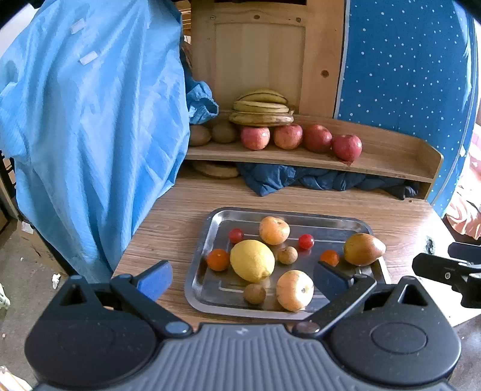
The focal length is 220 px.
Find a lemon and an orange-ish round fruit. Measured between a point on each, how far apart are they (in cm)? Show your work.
Lemon: pixel (252, 260), depth ≈ 27.3 cm
Orange-ish round fruit: pixel (274, 230), depth ≈ 33.3 cm
Offset across the image ≈ 4.8 cm
Depth offset = 33.3 − 27.3 = 6.0 cm
Total distance = √(offset across the image² + depth offset²) = √(4.8² + 6.0²) = 7.7 cm
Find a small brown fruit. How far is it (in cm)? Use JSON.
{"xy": [255, 293], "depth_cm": 26.5}
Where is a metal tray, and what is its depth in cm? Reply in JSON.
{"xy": [210, 224], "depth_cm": 36.9}
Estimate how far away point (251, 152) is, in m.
0.465
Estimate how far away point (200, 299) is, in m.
0.272
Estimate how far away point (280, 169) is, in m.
0.457
